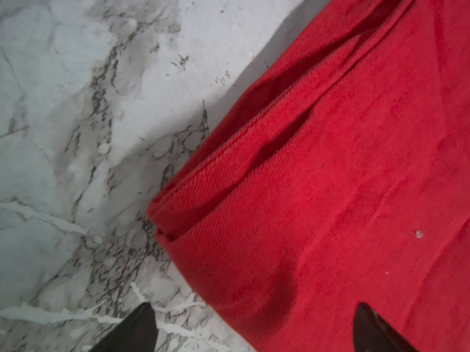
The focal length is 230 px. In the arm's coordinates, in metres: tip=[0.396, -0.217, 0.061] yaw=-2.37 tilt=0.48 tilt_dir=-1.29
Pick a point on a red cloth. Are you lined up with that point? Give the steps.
Red cloth: pixel (371, 184)
Where the gripper would land: (244, 301)
Offset right in the picture ≈ 0.093 m
Offset up in the picture ≈ 0.049 m
Picture right, in the arm's axes = (cos(yaw), sin(yaw)) = (cos(-2.37), sin(-2.37)) = (-0.717, -0.697)
Picture up, in the arm's axes = (-sin(yaw), cos(yaw)) = (0.697, -0.717)
Move = offset right × picture right + offset up × picture up = 0.093 × (-0.717, -0.697) + 0.049 × (0.697, -0.717) = (-0.033, -0.100) m
Target = tip + move = (0.396, -0.217) + (-0.033, -0.100) = (0.363, -0.317) m
Length of the move = √((-0.033)² + (-0.100)²) = 0.105 m
Lined up (within 0.02 m)? 0.105 ≥ 0.02, so no
